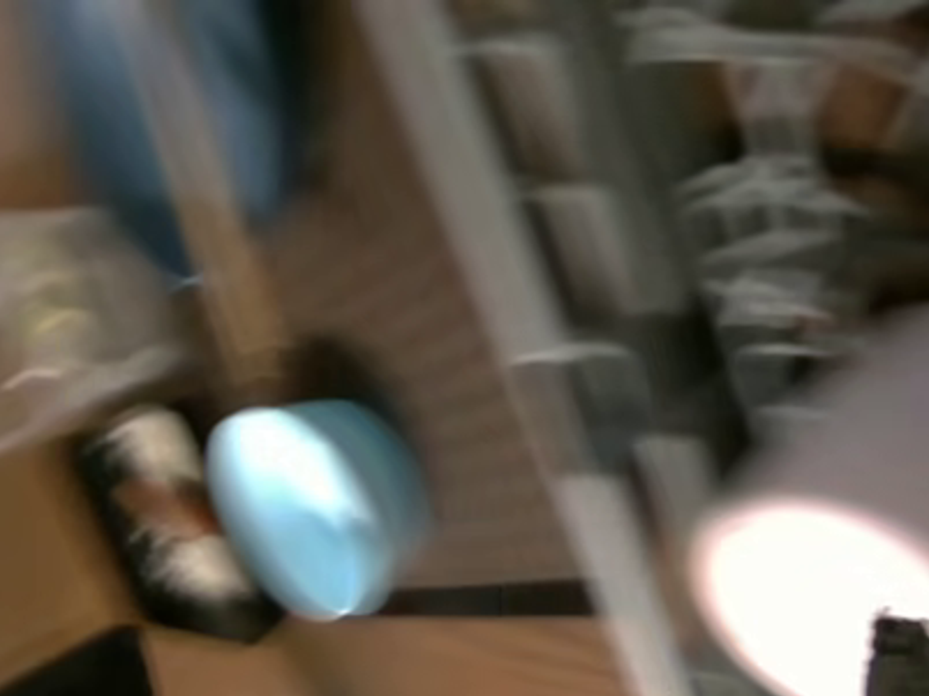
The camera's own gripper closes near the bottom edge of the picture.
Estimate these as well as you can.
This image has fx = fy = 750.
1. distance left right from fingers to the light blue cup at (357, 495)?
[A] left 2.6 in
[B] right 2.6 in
A
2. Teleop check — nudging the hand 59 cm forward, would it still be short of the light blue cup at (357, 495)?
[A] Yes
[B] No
B
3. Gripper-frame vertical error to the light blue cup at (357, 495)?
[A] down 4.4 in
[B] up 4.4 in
A
